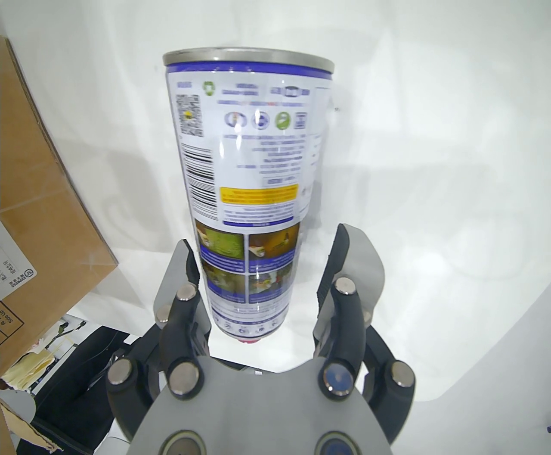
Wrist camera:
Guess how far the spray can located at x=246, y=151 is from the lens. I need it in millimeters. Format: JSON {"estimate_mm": 79}
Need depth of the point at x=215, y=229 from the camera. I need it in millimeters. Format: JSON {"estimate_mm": 100}
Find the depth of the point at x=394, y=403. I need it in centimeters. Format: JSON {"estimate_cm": 6.3}
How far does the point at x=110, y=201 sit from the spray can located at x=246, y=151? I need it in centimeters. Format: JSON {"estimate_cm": 19.3}
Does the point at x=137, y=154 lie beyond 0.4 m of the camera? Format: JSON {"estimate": false}
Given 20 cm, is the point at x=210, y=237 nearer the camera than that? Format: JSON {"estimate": true}
